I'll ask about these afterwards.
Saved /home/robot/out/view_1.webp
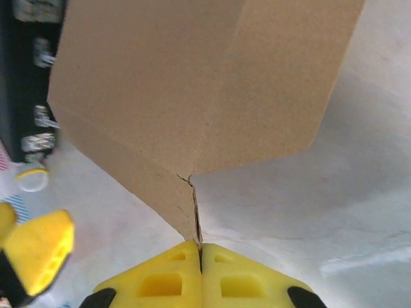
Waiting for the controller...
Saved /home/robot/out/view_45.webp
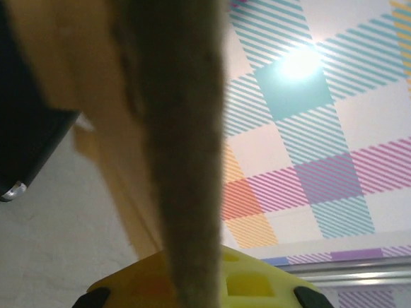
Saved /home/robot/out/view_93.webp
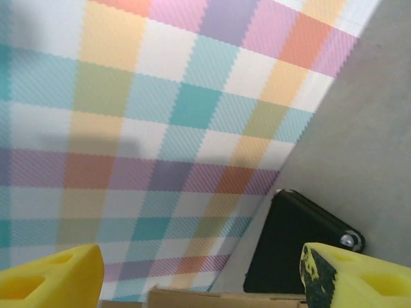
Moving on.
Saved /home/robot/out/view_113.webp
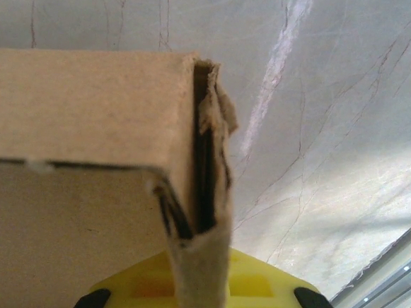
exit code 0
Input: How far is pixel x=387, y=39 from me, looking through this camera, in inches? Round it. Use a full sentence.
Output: In camera coordinates, pixel x=387, y=39 has a depth of 4 inches.
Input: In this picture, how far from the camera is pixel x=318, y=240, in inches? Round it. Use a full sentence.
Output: The distance from the camera to pixel x=318, y=240 is 7 inches.
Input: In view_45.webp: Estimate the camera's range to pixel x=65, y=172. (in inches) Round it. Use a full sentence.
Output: Along the camera's viewing axis, pixel x=65, y=172 is 15 inches out.
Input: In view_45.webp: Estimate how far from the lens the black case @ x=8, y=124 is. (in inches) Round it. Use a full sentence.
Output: From the lens, the black case @ x=8, y=124 is about 11 inches away.
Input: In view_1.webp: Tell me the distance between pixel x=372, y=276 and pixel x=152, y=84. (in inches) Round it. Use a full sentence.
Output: A string stretched from pixel x=372, y=276 to pixel x=152, y=84 would measure 6 inches.
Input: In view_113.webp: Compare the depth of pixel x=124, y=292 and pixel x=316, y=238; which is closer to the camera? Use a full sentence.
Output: Between pixel x=124, y=292 and pixel x=316, y=238, the one that comes first in depth is pixel x=124, y=292.
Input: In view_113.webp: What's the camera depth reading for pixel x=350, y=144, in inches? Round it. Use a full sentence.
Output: The scene depth at pixel x=350, y=144 is 5 inches.
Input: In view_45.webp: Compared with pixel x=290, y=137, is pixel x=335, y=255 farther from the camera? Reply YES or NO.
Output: YES
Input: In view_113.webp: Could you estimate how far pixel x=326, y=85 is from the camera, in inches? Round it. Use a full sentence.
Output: From the look of it, pixel x=326, y=85 is 4 inches from the camera.
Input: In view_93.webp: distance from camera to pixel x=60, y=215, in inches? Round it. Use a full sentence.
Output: The camera sees pixel x=60, y=215 at a depth of 23 inches.
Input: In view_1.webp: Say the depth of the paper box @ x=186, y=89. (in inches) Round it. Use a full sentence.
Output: The z-distance from the camera to the paper box @ x=186, y=89 is 4 inches.
